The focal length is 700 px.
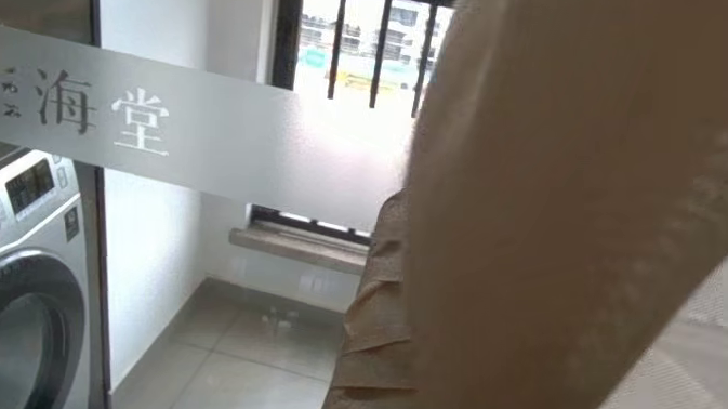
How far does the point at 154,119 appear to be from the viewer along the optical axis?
1.392 feet

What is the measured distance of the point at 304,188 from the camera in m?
0.413

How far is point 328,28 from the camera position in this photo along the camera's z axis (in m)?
2.011

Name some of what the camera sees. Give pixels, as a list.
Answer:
- cloth (604, 111)

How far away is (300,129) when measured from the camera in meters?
0.405

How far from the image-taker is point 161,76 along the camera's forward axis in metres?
0.418
